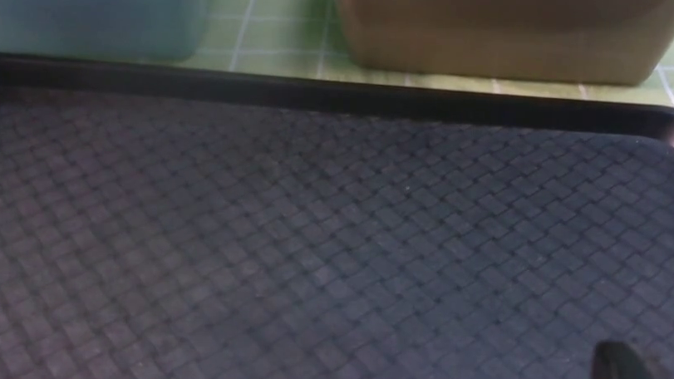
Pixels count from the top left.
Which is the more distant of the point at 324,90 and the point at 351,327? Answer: point at 324,90
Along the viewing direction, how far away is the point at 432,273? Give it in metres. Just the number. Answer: 0.291
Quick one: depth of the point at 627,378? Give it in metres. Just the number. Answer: 0.092
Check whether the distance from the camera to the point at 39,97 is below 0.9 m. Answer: Yes
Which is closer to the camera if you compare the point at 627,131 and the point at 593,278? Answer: point at 593,278
